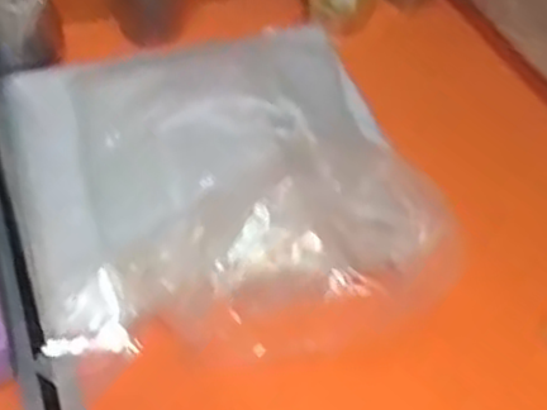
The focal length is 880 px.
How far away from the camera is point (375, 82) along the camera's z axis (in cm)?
89.4

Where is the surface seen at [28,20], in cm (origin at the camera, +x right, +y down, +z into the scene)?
(-22.6, -17.0, 79.1)

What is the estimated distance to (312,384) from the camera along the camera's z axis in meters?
0.616

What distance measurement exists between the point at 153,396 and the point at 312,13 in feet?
1.469

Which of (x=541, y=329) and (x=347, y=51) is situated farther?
(x=347, y=51)

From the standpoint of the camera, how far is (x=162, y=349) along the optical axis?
627mm

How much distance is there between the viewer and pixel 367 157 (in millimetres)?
713

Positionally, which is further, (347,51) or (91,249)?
(347,51)

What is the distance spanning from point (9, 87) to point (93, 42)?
5.07 inches

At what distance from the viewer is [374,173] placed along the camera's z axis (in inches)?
27.66

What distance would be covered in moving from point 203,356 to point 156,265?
0.071m

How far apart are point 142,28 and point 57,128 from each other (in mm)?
174

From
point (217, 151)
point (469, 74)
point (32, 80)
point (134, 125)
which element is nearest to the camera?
point (217, 151)

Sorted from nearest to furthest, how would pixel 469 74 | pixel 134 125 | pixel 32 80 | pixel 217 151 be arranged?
pixel 217 151 → pixel 134 125 → pixel 32 80 → pixel 469 74

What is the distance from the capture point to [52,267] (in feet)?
2.122

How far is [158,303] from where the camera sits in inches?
24.84

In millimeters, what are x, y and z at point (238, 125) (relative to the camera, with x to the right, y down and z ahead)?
(-25, -56, 625)

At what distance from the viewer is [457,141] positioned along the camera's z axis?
0.891 meters

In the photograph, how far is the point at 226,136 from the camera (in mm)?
629

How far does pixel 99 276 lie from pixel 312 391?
0.169 meters

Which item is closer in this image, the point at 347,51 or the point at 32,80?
the point at 32,80

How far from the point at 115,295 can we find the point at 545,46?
492 mm

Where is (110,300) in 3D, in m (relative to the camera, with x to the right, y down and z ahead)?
(-0.117, 0.069, 0.633)
